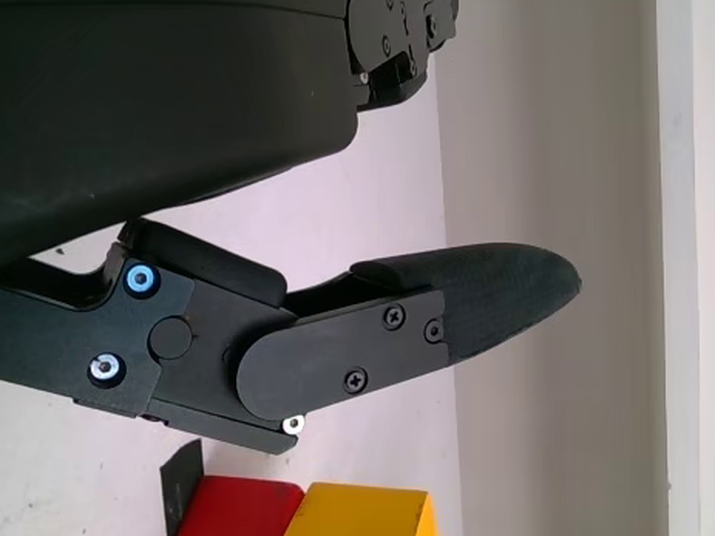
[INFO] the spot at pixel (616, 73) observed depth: 326 mm
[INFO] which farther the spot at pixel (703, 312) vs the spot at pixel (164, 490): The spot at pixel (703, 312)
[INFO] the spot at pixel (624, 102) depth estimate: 326 mm
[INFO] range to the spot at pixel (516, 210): 360 mm
